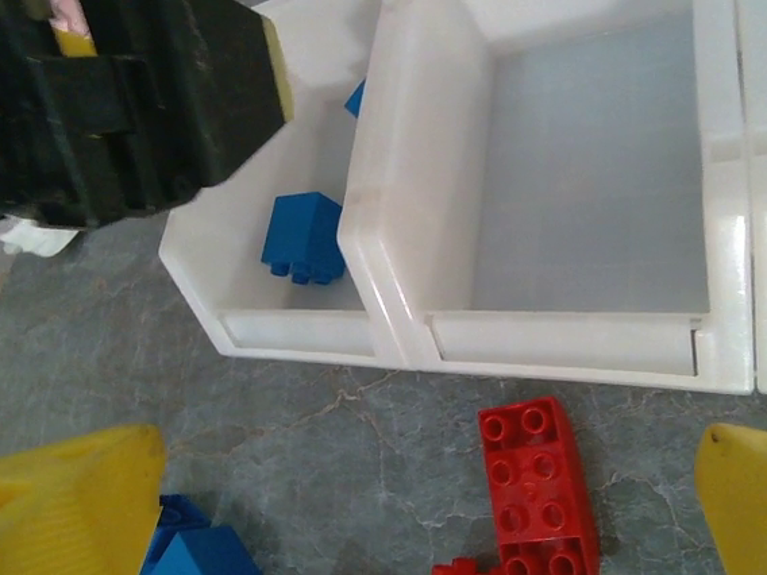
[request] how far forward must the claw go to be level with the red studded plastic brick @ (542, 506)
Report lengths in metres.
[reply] 0.057 metres
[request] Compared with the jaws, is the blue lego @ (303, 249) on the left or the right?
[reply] Left
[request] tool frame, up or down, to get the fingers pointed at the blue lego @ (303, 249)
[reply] Down
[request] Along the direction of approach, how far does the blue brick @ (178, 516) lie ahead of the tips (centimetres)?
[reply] 12.1 centimetres
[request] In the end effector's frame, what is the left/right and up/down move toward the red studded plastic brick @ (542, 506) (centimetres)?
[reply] 3.9 centimetres to the right, then 8.7 centimetres down
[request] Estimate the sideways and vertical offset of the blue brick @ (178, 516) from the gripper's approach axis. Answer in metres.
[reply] 0.134 metres to the left, then 0.177 metres down
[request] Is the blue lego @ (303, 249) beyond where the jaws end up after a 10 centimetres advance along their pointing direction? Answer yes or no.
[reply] Yes
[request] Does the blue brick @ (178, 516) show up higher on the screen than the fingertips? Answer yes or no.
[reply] No
